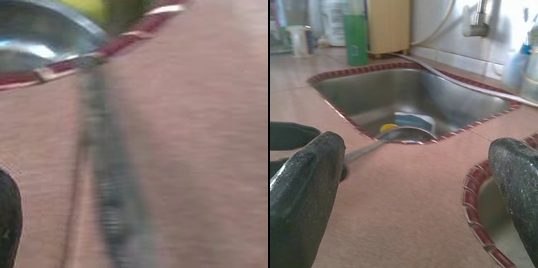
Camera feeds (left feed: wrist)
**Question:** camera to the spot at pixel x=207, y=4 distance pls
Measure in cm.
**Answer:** 20.5 centimeters

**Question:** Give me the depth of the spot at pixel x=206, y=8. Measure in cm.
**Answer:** 20.4 centimeters

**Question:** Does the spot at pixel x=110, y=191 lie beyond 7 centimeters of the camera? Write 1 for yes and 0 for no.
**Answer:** 1

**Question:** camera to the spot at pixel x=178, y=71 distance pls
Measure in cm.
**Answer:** 17.5 centimeters

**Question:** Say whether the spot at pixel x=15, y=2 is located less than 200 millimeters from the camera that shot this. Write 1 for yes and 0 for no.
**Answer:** 0

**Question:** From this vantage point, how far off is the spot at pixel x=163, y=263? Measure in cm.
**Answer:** 12.4 centimeters

